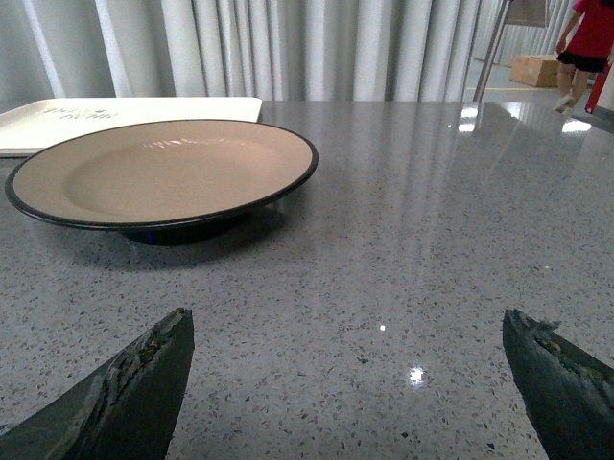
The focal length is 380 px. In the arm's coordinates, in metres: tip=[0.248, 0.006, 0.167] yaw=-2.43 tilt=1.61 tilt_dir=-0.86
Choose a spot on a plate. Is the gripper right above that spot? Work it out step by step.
Plate: pixel (165, 174)
Going straight down, the gripper lands: below the picture
Error right in the picture: about -0.139 m
Error up in the picture: about 0.256 m
Picture right, in the arm's axes = (cos(yaw), sin(yaw)) = (cos(-2.43), sin(-2.43)) = (-0.757, -0.653)
Picture up, in the arm's axes = (-sin(yaw), cos(yaw)) = (0.653, -0.757)
Move = error right * picture right + error up * picture up = -0.139 * (-0.757, -0.653) + 0.256 * (0.653, -0.757) = (0.272, -0.103) m
New position = tip + move = (0.248, 0.006) + (0.272, -0.103) = (0.520, -0.097) m
Distance to move = sqrt(0.272^2 + (-0.103)^2) = 0.291 m
Lined up (within 0.02 m)? 0.291 >= 0.02, so no
